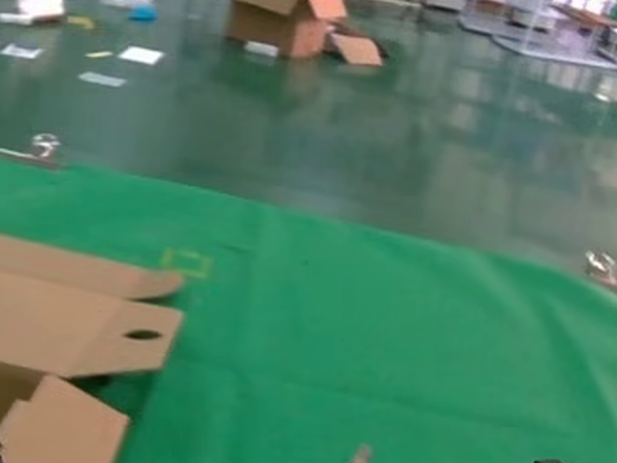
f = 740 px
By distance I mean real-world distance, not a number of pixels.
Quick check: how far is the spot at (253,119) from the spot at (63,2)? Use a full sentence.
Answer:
The distance of the spot at (253,119) from the spot at (63,2) is about 180.6 centimeters.
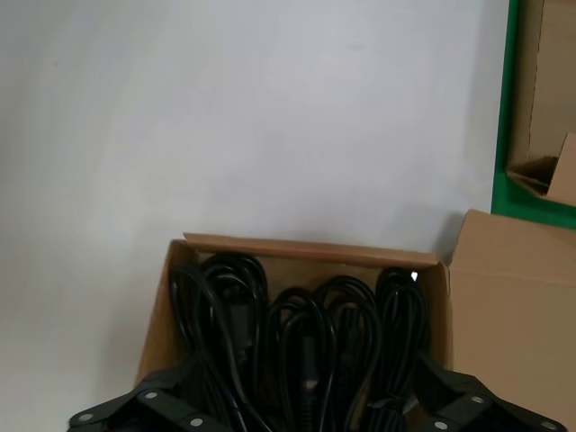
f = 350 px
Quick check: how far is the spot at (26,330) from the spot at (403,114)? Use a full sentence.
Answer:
The distance of the spot at (26,330) from the spot at (403,114) is about 35.6 centimeters.
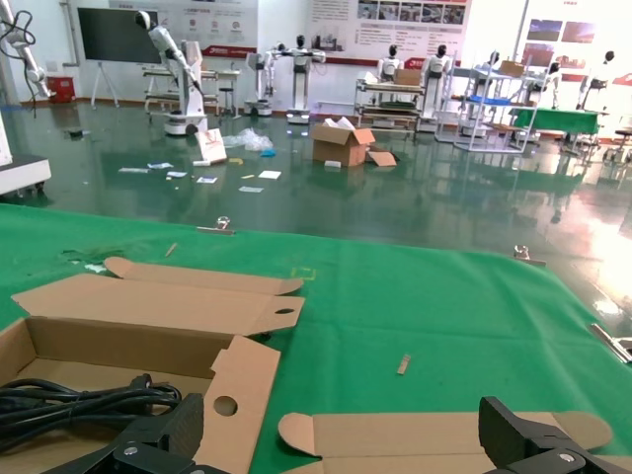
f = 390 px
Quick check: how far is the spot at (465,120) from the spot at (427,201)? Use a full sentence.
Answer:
The distance of the spot at (465,120) from the spot at (427,201) is about 270.5 centimeters.
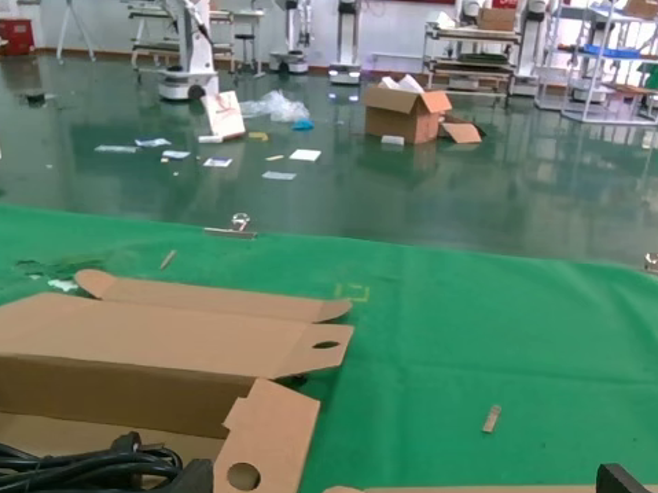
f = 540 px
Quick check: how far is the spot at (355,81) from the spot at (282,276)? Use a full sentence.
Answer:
The distance of the spot at (355,81) from the spot at (282,276) is about 583.4 centimeters.
